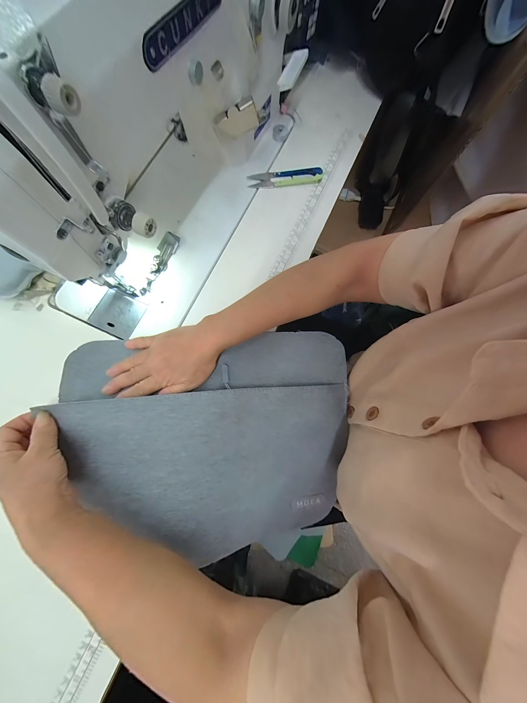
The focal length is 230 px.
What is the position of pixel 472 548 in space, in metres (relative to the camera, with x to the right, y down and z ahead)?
(0.114, 0.108, 0.126)

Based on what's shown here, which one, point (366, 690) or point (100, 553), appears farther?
point (100, 553)

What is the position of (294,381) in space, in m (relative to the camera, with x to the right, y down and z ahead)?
(0.042, 0.039, 0.307)

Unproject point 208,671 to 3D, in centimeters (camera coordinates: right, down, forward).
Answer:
(-3.9, 22.5, 16.2)

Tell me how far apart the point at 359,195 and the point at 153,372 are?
66.8 centimetres

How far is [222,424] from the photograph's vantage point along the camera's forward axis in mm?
274

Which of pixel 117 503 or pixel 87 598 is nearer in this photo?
pixel 87 598

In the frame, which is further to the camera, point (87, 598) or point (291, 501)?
point (291, 501)

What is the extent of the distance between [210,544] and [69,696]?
0.565ft

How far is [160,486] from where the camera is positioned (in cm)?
25.5

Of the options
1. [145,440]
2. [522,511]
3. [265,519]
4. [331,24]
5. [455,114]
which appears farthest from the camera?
[455,114]

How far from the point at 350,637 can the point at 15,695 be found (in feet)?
1.36

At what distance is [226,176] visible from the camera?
377 mm

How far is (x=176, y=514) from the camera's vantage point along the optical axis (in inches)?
10.05

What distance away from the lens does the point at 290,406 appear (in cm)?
29.0

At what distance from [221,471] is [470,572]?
8.70 inches

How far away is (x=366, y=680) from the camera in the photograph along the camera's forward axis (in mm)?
124

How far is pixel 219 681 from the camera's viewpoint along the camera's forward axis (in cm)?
16.0

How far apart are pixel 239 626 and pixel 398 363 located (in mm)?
261

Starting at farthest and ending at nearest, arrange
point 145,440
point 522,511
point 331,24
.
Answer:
point 331,24 → point 145,440 → point 522,511

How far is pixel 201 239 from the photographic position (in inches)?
13.88

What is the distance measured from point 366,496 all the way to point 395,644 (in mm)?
82

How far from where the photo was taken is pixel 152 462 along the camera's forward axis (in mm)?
255
